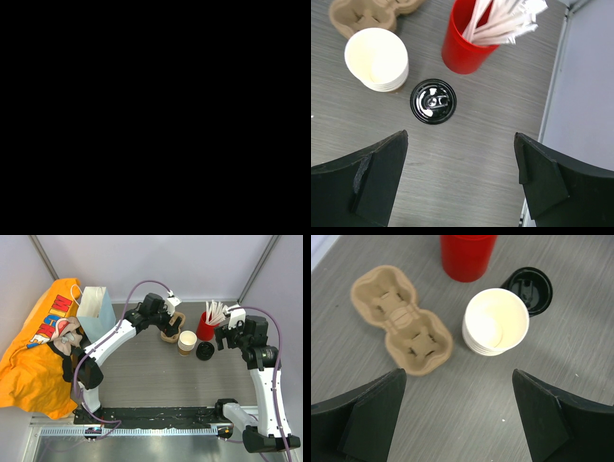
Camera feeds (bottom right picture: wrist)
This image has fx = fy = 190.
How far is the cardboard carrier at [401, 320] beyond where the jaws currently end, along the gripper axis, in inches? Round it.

roughly 7 inches

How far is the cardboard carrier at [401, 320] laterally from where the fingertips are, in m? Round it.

left by 0.10 metres

